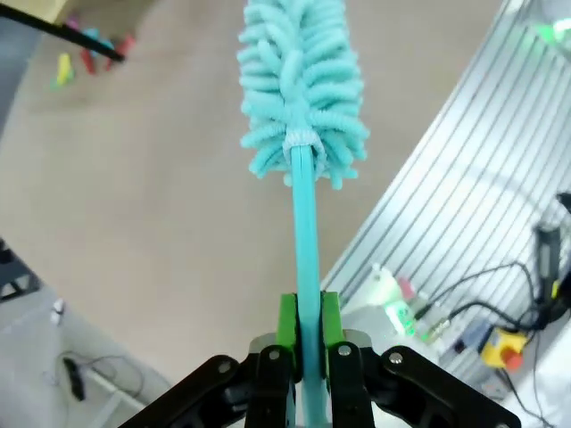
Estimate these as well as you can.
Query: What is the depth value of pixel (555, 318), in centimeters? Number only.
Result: 52.0
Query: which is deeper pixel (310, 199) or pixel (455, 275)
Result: pixel (455, 275)
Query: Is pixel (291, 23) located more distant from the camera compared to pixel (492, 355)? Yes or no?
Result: No.
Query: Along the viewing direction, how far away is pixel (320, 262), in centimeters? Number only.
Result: 41.0
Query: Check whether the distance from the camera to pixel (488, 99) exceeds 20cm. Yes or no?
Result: Yes.
